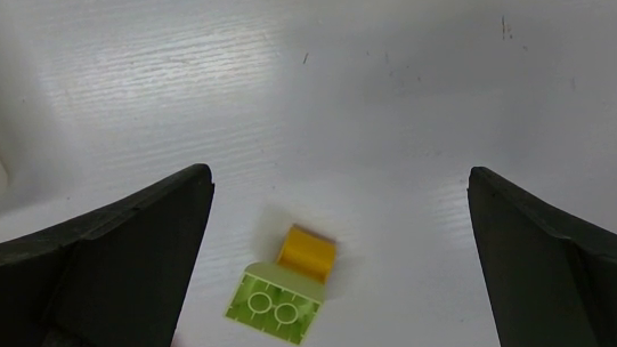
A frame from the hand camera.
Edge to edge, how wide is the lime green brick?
0.05 metres

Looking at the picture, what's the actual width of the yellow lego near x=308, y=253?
0.03 metres

